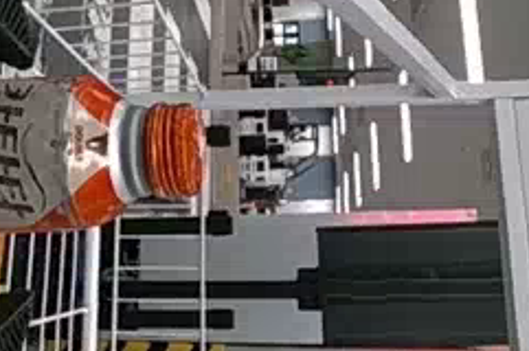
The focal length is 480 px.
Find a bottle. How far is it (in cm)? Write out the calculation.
Position in the image: (5, 154)
Endpoints: (27, 79), (31, 228)
Span in pixels = sqrt((31 - 27)^2 + (228 - 79)^2) = 149 px
Actual span: about 5.7 cm
Depth = focal length * actual span / span in pixels = 480 * 5.7 / 149 = 18.4 cm
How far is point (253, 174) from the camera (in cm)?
706.0
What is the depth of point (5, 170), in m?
0.169
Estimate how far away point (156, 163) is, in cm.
17.6
